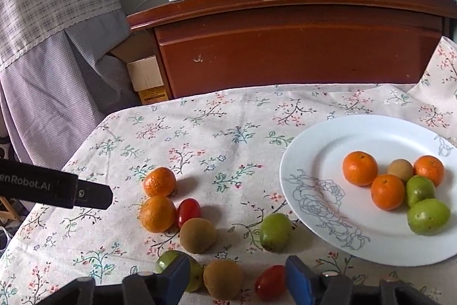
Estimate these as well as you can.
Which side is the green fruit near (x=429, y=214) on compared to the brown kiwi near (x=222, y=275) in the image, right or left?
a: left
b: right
b
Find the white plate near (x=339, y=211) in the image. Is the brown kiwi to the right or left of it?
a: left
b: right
a
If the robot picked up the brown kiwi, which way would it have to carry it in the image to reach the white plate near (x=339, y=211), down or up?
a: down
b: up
b
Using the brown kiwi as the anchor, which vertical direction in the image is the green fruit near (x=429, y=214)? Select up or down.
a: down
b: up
b
